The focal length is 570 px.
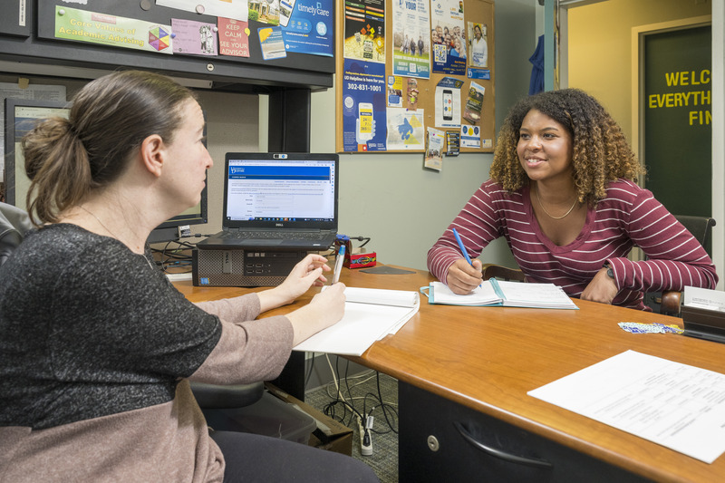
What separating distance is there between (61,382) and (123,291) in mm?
136

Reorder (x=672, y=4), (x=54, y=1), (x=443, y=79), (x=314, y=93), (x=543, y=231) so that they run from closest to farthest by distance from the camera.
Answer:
(x=54, y=1)
(x=543, y=231)
(x=314, y=93)
(x=443, y=79)
(x=672, y=4)

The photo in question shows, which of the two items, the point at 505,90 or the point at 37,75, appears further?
the point at 505,90

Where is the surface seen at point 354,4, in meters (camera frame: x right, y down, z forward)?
(-0.03, -1.05, 2.51)

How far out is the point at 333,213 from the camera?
181 cm

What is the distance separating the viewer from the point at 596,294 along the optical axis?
4.77 ft

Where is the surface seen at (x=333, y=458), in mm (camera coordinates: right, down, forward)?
(-49, 374, 980)

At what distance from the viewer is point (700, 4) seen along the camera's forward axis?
371 cm

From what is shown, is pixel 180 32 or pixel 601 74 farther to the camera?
pixel 601 74

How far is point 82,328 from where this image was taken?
704 millimetres

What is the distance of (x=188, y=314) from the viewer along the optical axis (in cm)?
78

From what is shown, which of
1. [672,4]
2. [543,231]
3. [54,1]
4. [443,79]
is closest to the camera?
[54,1]

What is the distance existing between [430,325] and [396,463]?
1.02 metres

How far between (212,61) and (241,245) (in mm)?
602

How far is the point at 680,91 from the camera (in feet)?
12.6

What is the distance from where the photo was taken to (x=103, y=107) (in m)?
0.82

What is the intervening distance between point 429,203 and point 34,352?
2.44 m

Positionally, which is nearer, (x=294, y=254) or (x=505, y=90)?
(x=294, y=254)

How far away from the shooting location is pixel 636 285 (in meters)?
1.44

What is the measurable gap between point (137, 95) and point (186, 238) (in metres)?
1.29

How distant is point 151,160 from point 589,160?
1.25 m

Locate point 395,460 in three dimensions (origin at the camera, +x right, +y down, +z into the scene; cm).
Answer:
(12, 78, 202)

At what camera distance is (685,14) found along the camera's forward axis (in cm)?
375
